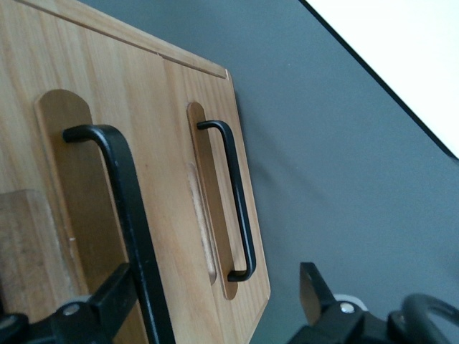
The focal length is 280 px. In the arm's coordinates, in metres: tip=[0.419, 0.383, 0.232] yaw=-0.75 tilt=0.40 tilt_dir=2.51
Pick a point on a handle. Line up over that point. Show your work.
Handle: at (234, 276)
Spot straight below the gripper: (296, 180)
Offset right in the picture ~ -0.040 m
Offset up in the picture ~ -0.081 m
Picture right, in the arm's axes = (cos(yaw), sin(yaw)) = (cos(-0.75), sin(-0.75)) = (0.732, -0.682)
Picture up, in the arm's axes = (-sin(yaw), cos(yaw)) = (0.682, 0.732)
Move = offset right * picture right + offset up * picture up = -0.040 * (0.732, -0.682) + (-0.081) * (0.682, 0.732) = (-0.085, -0.032) m
Target = tip + move = (0.419, 0.383) + (-0.085, -0.032) = (0.334, 0.351) m
Length of the move = sqrt((-0.085)**2 + (-0.032)**2) = 0.091 m
Lined up already (within 0.02 m)? 0.091 >= 0.02, so no
